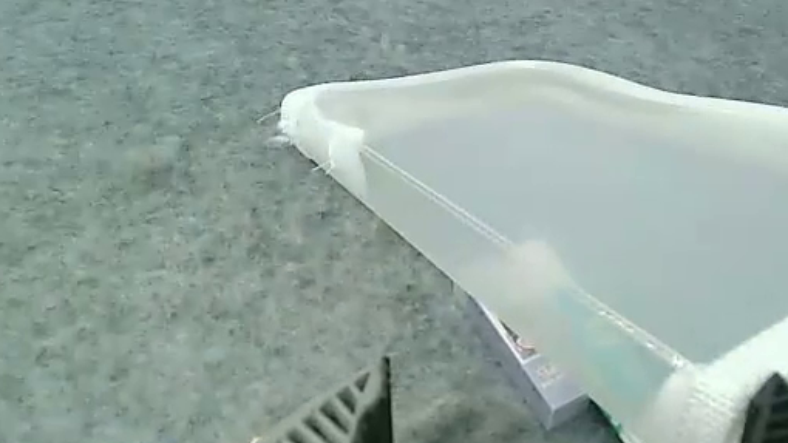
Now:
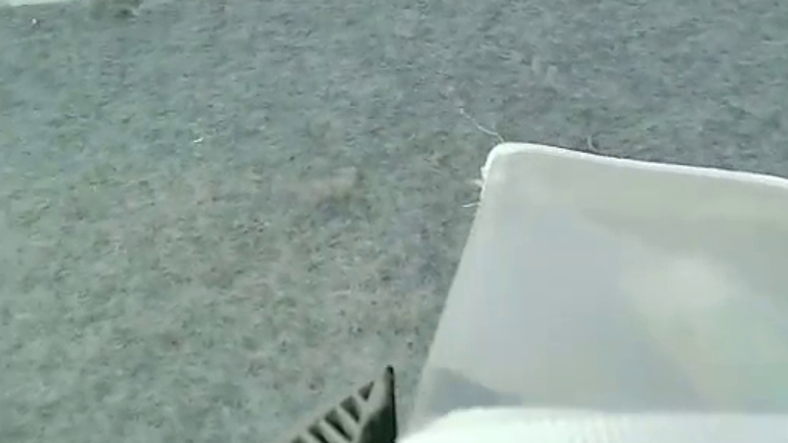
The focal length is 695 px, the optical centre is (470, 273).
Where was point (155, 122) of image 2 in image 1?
out of view
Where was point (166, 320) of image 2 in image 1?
out of view
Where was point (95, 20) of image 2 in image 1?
out of view
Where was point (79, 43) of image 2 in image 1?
out of view
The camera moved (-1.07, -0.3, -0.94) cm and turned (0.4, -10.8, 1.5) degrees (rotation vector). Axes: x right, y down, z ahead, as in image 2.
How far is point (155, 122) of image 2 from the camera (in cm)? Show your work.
Match in image 1: out of view, so can't triangulate
Depth by eye ≈ 30.4 cm
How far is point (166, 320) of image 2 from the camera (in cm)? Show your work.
Match in image 1: out of view, so can't triangulate
Depth by eye ≈ 24.3 cm
